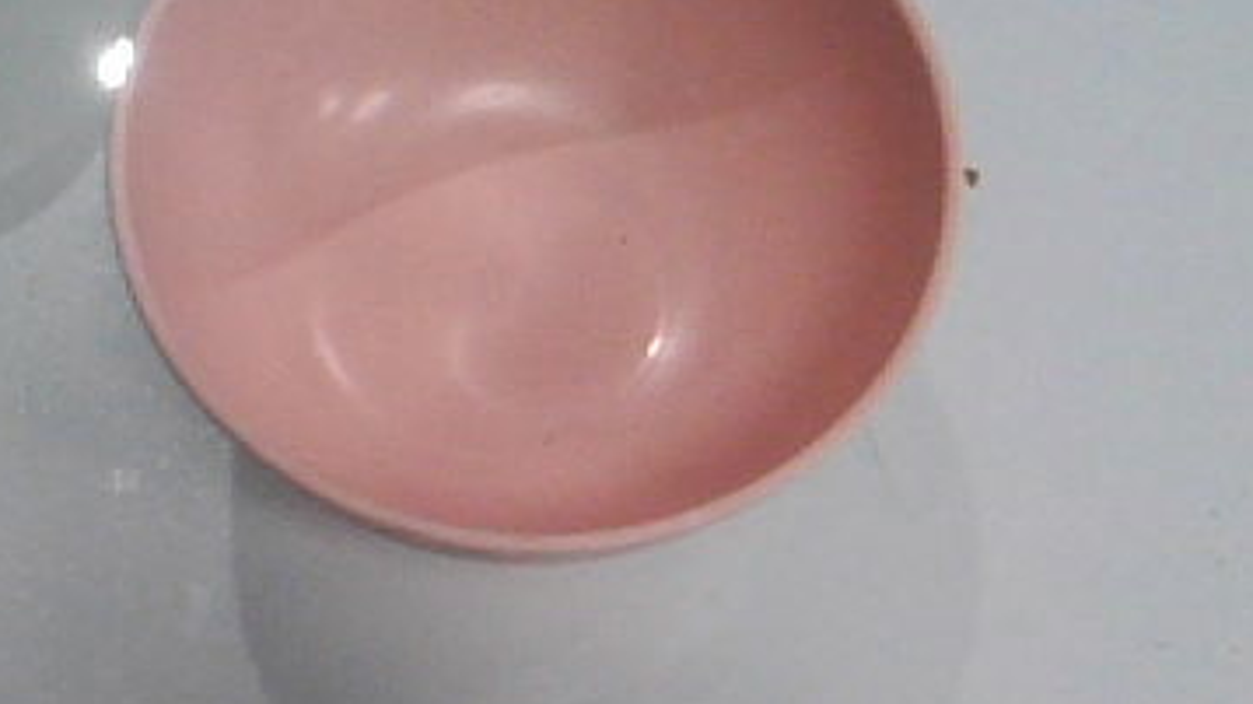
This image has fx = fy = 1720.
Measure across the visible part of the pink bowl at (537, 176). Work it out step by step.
True span ≈ 13.3 cm
Edges: (113, 175), (953, 175)
Apparent span = 953 - 113 = 840 px
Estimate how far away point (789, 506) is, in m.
0.316
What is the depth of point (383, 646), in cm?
30.8
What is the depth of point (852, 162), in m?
0.285
